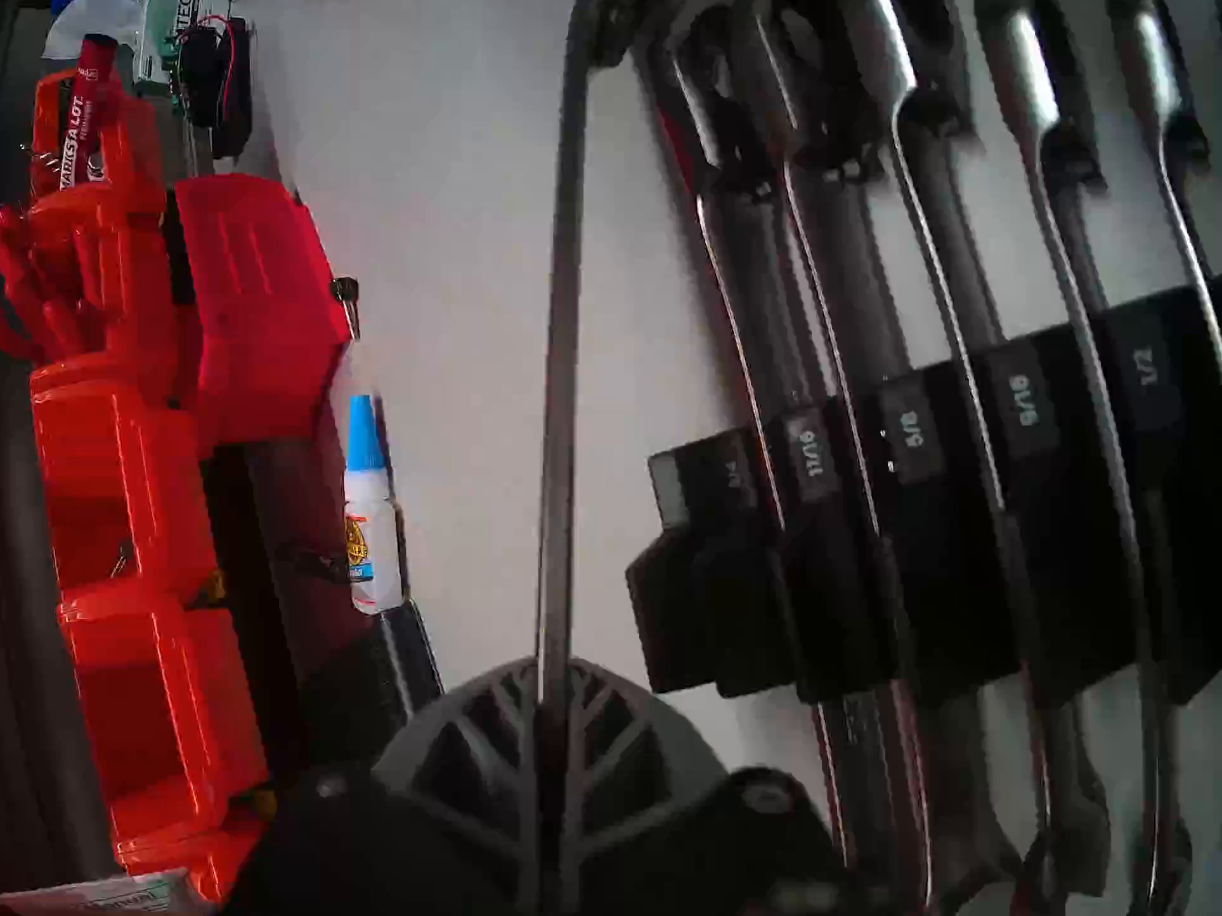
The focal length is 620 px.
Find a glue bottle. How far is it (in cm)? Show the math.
Pixel: (370, 511)
Edges: (359, 396), (378, 612)
Span in the image = √((378 - 359)² + (612 - 396)²) = 217 px
Actual span ≈ 10.7 cm
Depth = focal length × actual span / span in the image = 620 × 10.7 / 217 = 30.6 cm
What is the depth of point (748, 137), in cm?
11.8
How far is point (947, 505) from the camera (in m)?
0.096
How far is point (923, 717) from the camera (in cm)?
10.8
